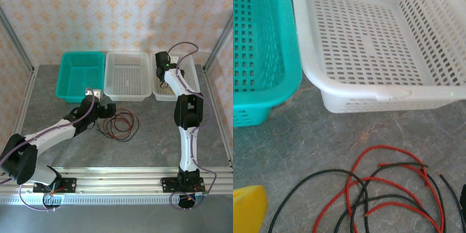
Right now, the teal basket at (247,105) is 10.3 cm from the gripper tips.
